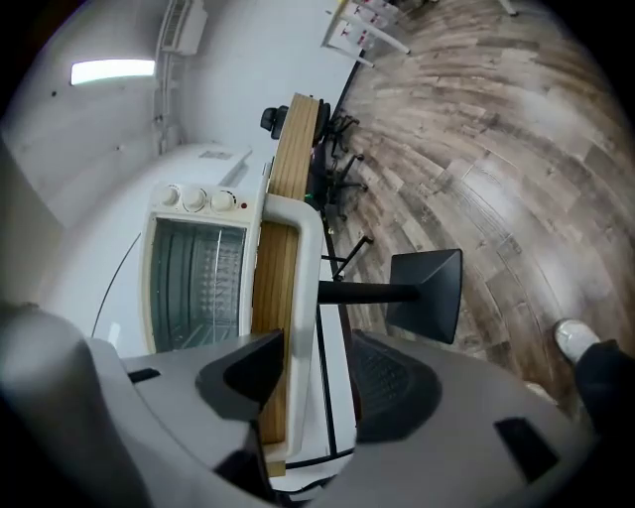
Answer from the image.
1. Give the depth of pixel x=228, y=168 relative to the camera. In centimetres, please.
178.1
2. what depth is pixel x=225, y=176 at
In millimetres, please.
1639
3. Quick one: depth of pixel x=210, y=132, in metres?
2.048
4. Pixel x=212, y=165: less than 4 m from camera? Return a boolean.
true
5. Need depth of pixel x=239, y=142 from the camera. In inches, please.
92.4
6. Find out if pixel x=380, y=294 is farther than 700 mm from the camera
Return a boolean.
false
